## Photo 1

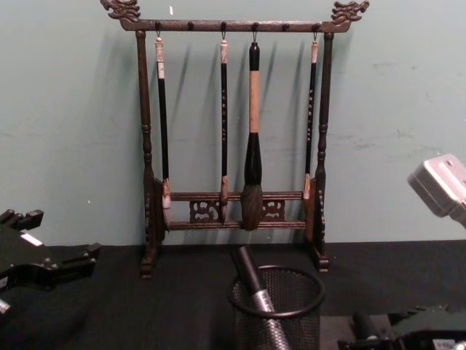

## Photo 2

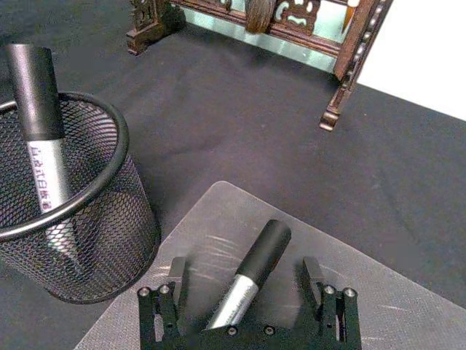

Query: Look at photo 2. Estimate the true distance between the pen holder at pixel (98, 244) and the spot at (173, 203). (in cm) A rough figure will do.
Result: 9 centimeters
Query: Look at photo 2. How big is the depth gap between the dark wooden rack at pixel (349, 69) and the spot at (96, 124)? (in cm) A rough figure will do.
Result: 9 centimeters
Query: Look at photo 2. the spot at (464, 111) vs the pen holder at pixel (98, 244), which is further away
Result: the spot at (464, 111)
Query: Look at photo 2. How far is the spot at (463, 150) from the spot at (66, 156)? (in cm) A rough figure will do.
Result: 34 centimeters
